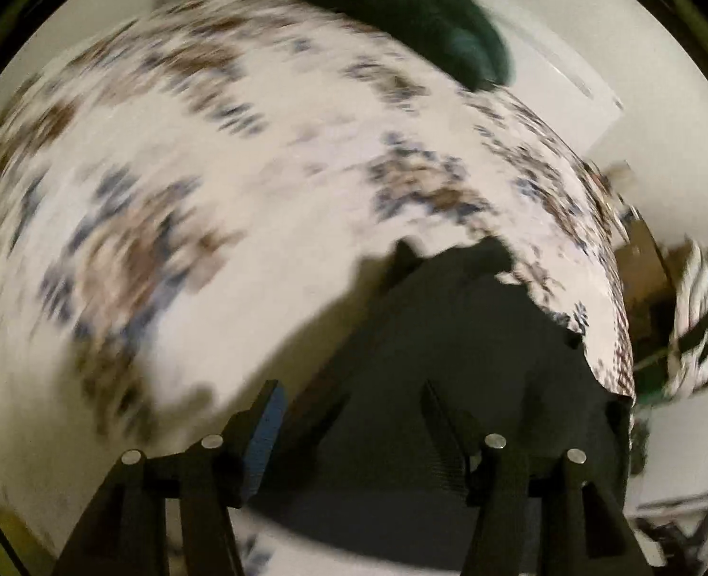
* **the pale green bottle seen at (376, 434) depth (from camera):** Not in view.
* **camera-to-spot at pixel (149, 231) distance:** 21.5 cm.
